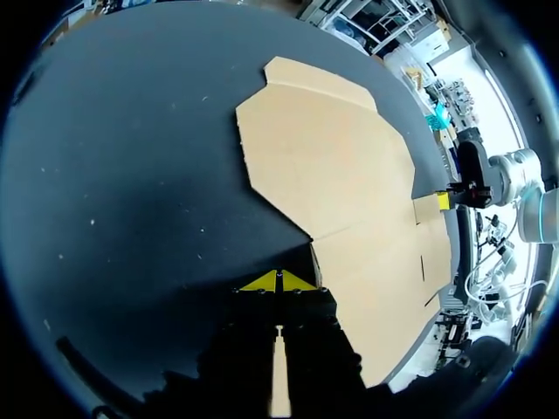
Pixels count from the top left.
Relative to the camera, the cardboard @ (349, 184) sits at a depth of 153 millimeters.
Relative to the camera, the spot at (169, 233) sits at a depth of 86 millimeters.
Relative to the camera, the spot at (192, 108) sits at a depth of 106 millimeters.
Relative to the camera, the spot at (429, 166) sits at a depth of 303 millimeters.
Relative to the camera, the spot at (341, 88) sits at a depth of 191 millimeters.
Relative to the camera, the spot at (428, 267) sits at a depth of 209 millimeters.
